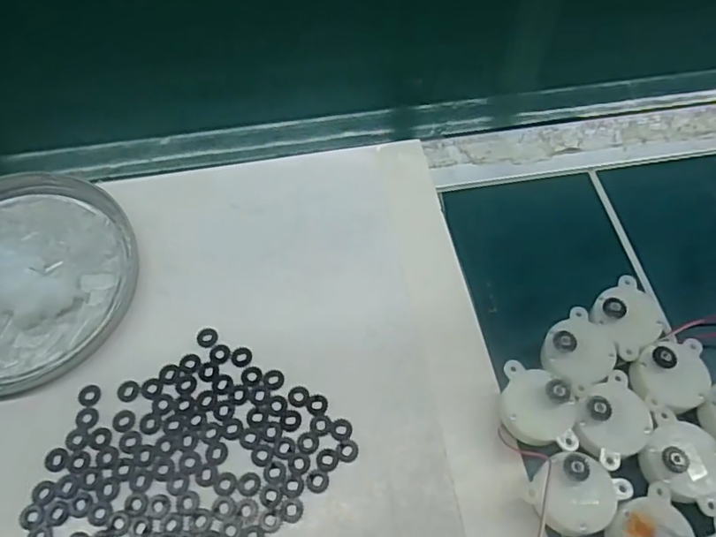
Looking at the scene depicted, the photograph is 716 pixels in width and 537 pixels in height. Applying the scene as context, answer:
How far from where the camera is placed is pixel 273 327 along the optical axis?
298mm

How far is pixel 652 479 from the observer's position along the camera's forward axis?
0.238m

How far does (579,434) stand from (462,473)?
0.055 meters

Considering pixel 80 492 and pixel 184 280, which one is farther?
pixel 184 280

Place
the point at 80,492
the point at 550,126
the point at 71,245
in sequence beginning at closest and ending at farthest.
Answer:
the point at 80,492, the point at 71,245, the point at 550,126

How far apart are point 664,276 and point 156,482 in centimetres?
28.6

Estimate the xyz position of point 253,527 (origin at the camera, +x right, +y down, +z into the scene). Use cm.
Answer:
(-4.7, 11.5, 25.0)

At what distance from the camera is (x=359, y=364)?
0.290 m

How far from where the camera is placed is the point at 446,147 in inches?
14.18

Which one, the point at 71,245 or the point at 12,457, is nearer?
the point at 12,457

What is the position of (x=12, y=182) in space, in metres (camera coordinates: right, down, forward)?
(-0.205, -0.051, 0.333)

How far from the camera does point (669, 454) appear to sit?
23.7 centimetres

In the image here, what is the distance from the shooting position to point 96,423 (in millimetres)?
273

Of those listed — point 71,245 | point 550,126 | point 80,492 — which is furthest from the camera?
point 550,126

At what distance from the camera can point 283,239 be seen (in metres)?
0.326

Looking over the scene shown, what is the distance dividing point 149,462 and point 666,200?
323 mm

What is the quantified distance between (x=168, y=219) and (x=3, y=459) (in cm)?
14.6

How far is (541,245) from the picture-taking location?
32.7cm

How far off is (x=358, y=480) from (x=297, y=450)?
32 millimetres

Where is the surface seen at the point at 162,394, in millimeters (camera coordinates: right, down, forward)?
(-97, 63, 280)

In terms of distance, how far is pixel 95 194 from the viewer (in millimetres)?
333

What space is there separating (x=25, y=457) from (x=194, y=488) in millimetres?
82

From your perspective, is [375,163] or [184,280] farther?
[375,163]
